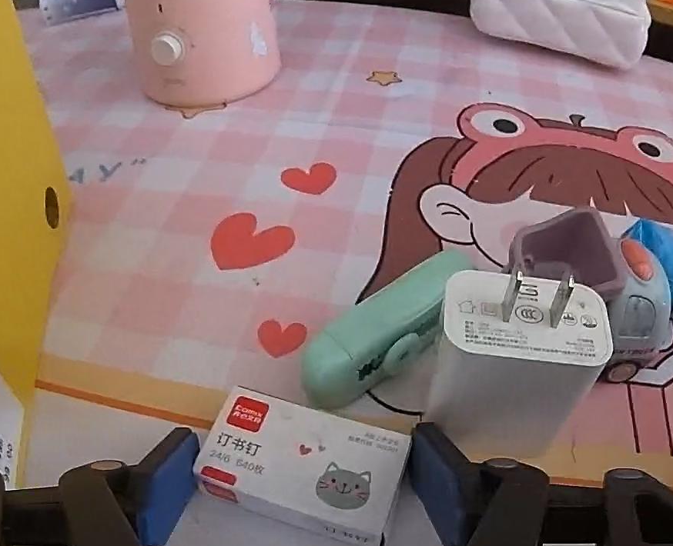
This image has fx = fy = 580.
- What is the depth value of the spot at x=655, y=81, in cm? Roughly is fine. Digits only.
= 35
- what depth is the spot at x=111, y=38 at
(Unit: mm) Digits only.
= 387
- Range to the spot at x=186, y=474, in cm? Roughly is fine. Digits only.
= 13
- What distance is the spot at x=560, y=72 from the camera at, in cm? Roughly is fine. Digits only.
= 34
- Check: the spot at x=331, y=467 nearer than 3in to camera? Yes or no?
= No
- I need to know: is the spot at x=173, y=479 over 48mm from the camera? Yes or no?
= Yes
